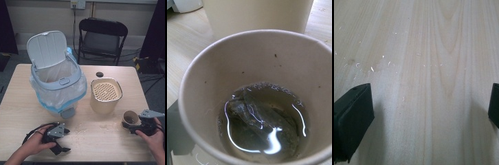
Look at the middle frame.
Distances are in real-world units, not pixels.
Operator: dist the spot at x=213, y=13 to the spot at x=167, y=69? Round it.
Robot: About 9 centimetres
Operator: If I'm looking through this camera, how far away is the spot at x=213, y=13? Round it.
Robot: About 17 centimetres
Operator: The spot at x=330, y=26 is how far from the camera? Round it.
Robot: About 23 centimetres
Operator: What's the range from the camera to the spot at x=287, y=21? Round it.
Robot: About 16 centimetres
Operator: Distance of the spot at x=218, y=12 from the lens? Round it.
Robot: About 16 centimetres
